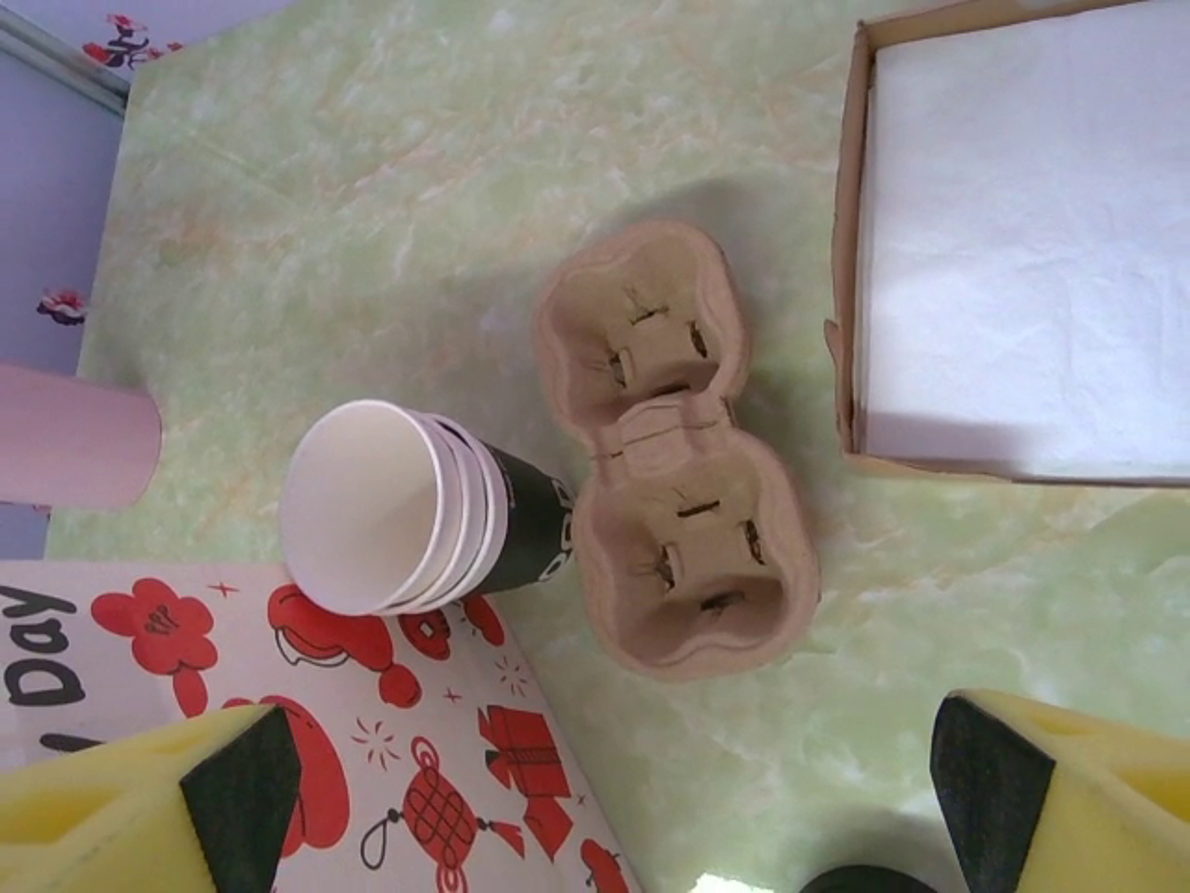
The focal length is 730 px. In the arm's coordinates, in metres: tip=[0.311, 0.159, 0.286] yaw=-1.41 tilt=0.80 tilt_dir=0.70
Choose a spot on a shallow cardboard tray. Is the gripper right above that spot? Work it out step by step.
Shallow cardboard tray: at (850, 240)
Going straight down, the gripper lands at: (891, 644)
Gap right in the picture ~ 0.006 m (measured in the arm's xy plane; from this camera angle, the point appears left of the landing spot)
Gap up in the picture ~ 0.179 m
Picture right, in the arm's axes = (cos(yaw), sin(yaw)) = (cos(-1.41), sin(-1.41)) = (0.160, -0.987)
Picture up, in the arm's axes = (-sin(yaw), cos(yaw)) = (0.987, 0.160)
Move = gap right * picture right + gap up * picture up = 0.006 * (0.160, -0.987) + 0.179 * (0.987, 0.160) = (0.178, 0.023) m
Goal = tip + move = (0.311, 0.159) + (0.178, 0.023) = (0.489, 0.182) m
Distance to move = sqrt(0.178**2 + 0.023**2) = 0.179 m
Lined up (within 0.02 m)? 0.179 >= 0.02, so no
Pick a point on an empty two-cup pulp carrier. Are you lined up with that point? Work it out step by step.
Empty two-cup pulp carrier: at (670, 484)
Going straight down, the gripper lands at: (891, 644)
Gap right in the picture ~ -0.084 m
Gap up in the picture ~ 0.074 m
Picture right, in the arm's axes = (cos(yaw), sin(yaw)) = (cos(-1.41), sin(-1.41)) = (0.160, -0.987)
Picture up, in the arm's axes = (-sin(yaw), cos(yaw)) = (0.987, 0.160)
Move = gap right * picture right + gap up * picture up = -0.084 * (0.160, -0.987) + 0.074 * (0.987, 0.160) = (0.060, 0.095) m
Goal = tip + move = (0.311, 0.159) + (0.060, 0.095) = (0.371, 0.254) m
Distance to move = sqrt(0.060**2 + 0.095**2) = 0.112 m
Lined up (within 0.02 m)? 0.112 >= 0.02, so no
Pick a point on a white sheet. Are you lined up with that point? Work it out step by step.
White sheet: at (1025, 242)
Going straight down, the gripper lands at: (891, 644)
Gap right in the picture ~ 0.075 m
Gap up in the picture ~ 0.167 m
Picture right, in the arm's axes = (cos(yaw), sin(yaw)) = (cos(-1.41), sin(-1.41)) = (0.160, -0.987)
Picture up, in the arm's axes = (-sin(yaw), cos(yaw)) = (0.987, 0.160)
Move = gap right * picture right + gap up * picture up = 0.075 * (0.160, -0.987) + 0.167 * (0.987, 0.160) = (0.177, -0.047) m
Goal = tip + move = (0.311, 0.159) + (0.177, -0.047) = (0.488, 0.112) m
Distance to move = sqrt(0.177**2 + (-0.047)**2) = 0.183 m
Lined up (within 0.02 m)? 0.183 >= 0.02, so no
